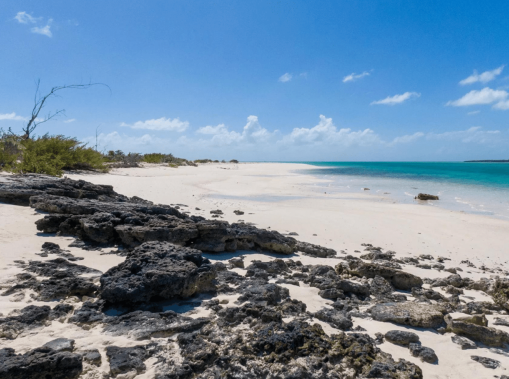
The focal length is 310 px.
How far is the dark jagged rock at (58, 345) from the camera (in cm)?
274.6
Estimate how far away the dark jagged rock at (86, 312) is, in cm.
332.0
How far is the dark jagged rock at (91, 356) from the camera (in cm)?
264.1
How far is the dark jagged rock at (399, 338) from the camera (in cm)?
334.6
